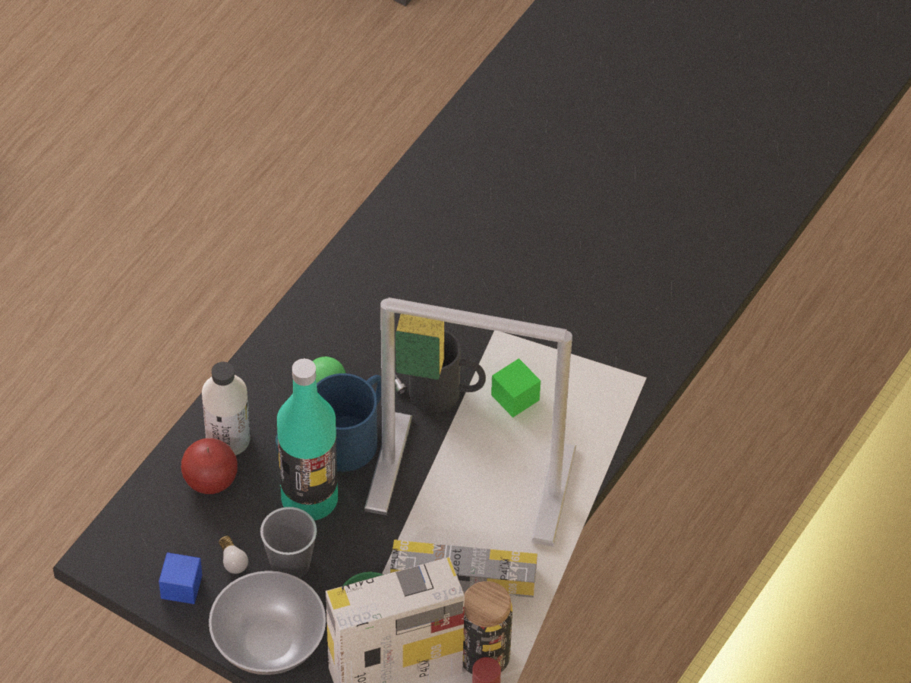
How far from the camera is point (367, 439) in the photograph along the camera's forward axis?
14.154ft

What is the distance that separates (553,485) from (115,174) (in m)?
1.593

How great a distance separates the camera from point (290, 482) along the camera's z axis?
4.244 metres

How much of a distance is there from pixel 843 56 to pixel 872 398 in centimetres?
79.0

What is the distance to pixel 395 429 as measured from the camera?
437.9 centimetres

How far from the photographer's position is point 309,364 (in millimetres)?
4087

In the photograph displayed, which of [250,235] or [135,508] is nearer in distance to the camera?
[135,508]

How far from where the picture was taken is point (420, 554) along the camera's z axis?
4.232m

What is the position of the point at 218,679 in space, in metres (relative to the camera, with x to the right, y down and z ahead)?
(-0.371, 0.530, 5.050)

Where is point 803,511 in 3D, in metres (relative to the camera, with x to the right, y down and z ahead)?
(0.408, 0.200, 3.781)

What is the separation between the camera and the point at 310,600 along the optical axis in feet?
13.746

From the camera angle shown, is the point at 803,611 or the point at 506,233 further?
the point at 506,233

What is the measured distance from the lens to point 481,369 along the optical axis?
4.358 meters

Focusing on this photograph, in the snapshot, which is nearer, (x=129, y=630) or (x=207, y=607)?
(x=207, y=607)

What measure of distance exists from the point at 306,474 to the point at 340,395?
18.1 centimetres

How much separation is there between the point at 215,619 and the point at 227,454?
244mm

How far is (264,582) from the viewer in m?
4.206
